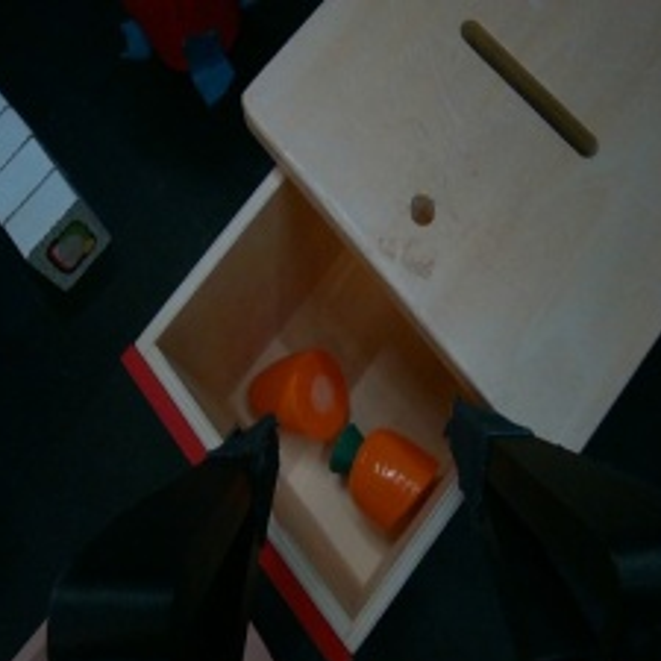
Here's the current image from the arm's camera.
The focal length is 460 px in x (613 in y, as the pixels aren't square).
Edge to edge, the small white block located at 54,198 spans 0.8 inches.
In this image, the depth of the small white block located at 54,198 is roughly 9.8 inches.
